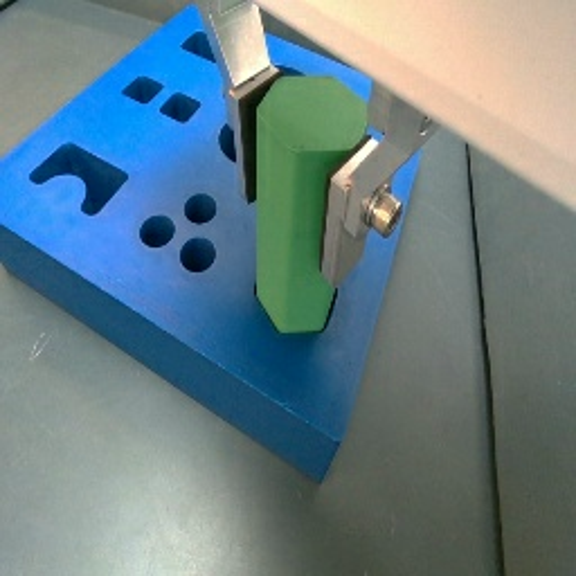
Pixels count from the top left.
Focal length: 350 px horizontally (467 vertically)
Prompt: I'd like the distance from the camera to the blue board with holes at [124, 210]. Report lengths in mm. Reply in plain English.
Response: Looking through the camera, the blue board with holes at [124, 210] is about 194 mm away.

